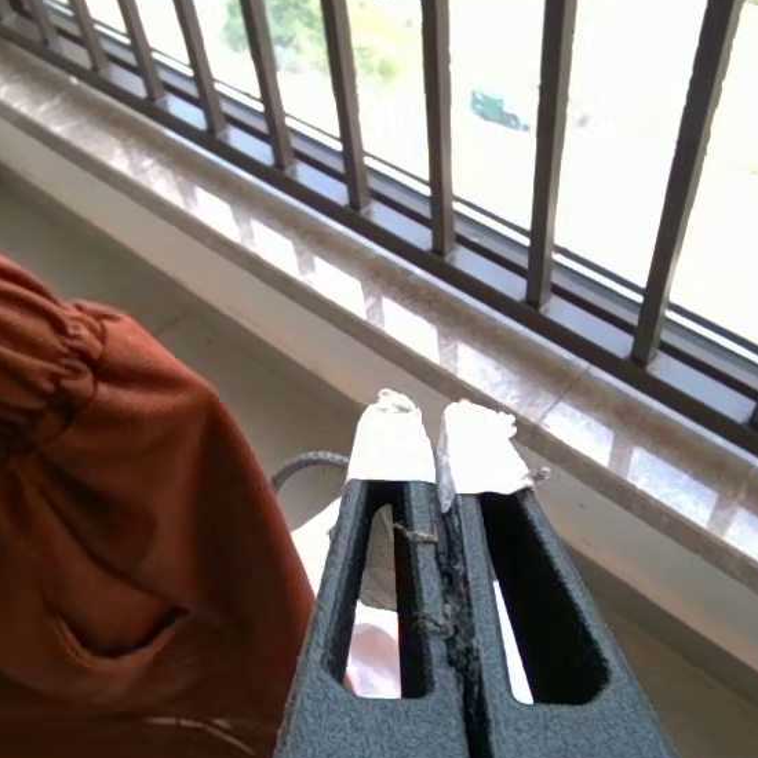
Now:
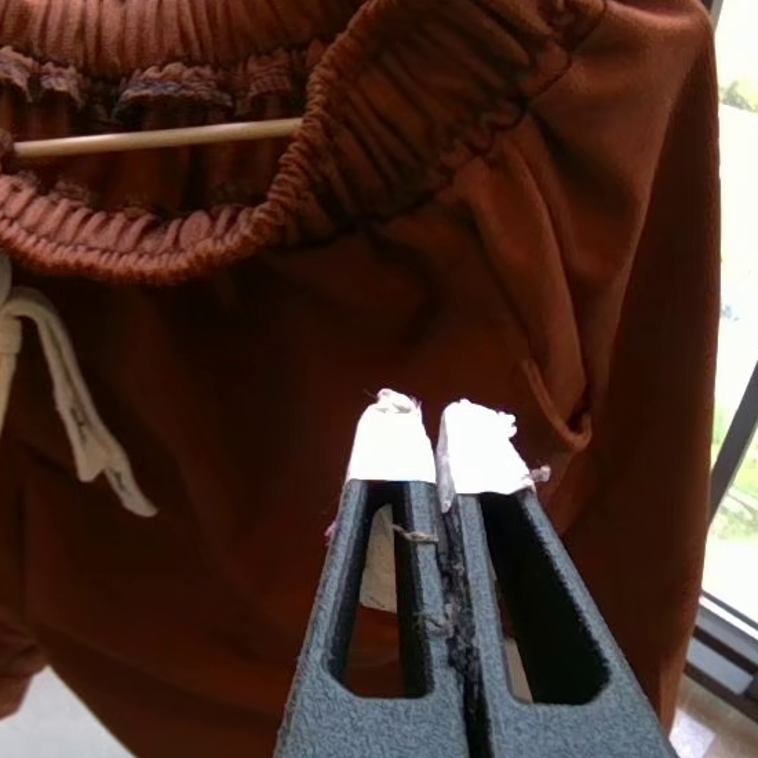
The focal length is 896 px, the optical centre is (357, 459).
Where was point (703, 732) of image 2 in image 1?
out of view
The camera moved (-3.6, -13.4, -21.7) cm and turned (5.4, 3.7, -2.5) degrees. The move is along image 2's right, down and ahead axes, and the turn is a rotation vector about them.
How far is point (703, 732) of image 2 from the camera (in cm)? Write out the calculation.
In image 1: out of view, so can't triangulate
Depth by eye ≈ 101.3 cm
